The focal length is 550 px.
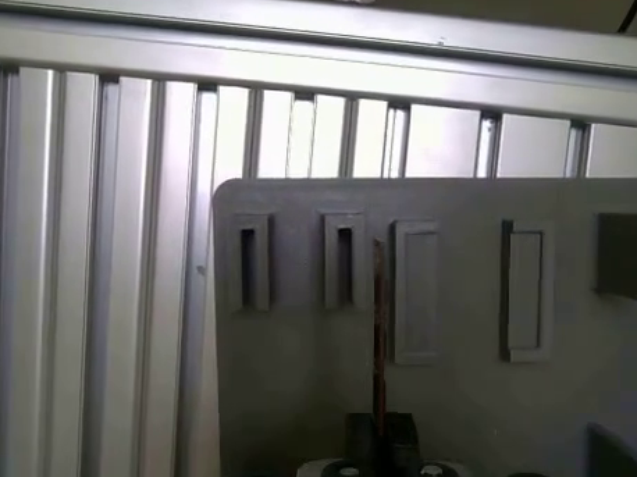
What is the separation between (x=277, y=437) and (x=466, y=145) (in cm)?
14.6

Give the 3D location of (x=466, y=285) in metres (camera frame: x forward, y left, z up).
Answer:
(0.227, -0.062, -0.020)

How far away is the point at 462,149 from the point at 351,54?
0.061 m

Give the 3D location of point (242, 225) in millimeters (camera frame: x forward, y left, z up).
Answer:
(215, 29, 5)

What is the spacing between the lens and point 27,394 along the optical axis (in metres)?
0.232

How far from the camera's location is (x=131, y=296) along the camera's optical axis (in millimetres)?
231

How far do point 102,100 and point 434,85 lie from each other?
13.7 centimetres

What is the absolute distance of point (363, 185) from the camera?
0.223 metres

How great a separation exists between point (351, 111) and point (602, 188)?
0.365ft

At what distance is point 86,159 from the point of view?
0.749 feet

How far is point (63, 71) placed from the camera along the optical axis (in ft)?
0.746

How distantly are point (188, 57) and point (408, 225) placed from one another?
0.367 feet

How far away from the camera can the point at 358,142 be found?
0.758 feet

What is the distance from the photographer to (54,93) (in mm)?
227

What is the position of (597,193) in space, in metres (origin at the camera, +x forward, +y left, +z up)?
(0.229, -0.118, 0.019)

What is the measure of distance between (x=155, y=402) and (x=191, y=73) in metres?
0.139

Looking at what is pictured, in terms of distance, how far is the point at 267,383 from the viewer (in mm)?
227

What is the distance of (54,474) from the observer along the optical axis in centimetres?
23.4
